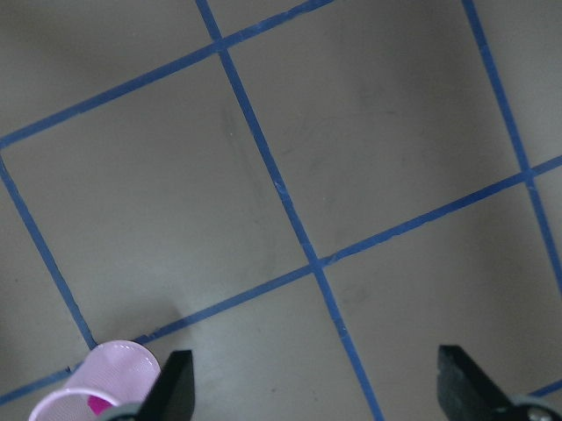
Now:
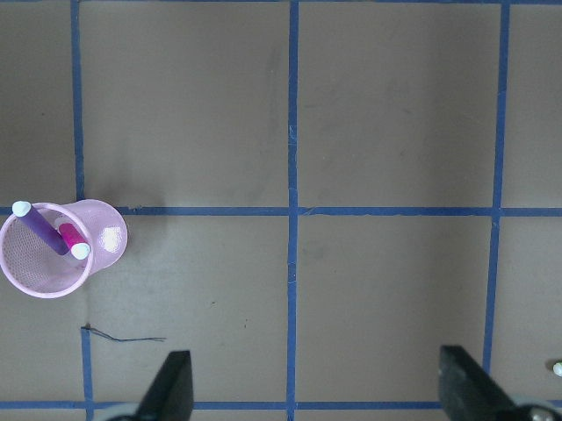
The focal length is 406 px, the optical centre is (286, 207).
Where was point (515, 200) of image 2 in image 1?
[543, 154]
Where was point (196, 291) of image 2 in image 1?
[252, 386]
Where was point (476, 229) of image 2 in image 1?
[513, 201]
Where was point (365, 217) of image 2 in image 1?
[393, 240]
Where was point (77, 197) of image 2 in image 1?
[90, 347]
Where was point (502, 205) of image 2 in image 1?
[531, 165]
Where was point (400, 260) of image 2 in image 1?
[447, 266]
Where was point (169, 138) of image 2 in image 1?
[155, 248]
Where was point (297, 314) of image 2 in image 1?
[364, 365]
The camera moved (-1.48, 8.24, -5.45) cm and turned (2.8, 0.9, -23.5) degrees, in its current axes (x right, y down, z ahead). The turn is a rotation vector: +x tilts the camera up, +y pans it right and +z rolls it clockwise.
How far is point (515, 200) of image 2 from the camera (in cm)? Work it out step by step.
Match in image 1: (543, 154)
Lens distortion: small
With the camera's turn undone = (543, 154) rotated by (-2.8, -0.9, 23.5) degrees = (530, 278)
Disparity in y = 278 − 200 = 78 px
Pixels from centre = 278 − 207 = 71 px
Depth = (focal length × move down − pixels from centre × move ahead) / disparity = (406 × 8.24 − 71 × (-5.45)) / 78 = (3345.44 − (-386.95)) / 78 = 3732.39 / 78 = 47.9 cm
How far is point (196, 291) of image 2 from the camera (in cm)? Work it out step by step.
Match in image 1: (252, 386)
Lens distortion: small
With the camera's turn undone = (252, 386) rotated by (-2.8, -0.9, 23.5) degrees = (171, 380)
Disparity in y = 380 − 291 = 89 px
Pixels from centre = 380 − 207 = 173 px
Depth = (focal length × move down − pixels from centre × move ahead) / disparity = (406 × 8.24 − 173 × (-5.45)) / 89 = (3345.44 − (-942.85)) / 89 = 4288.29 / 89 = 48.2 cm
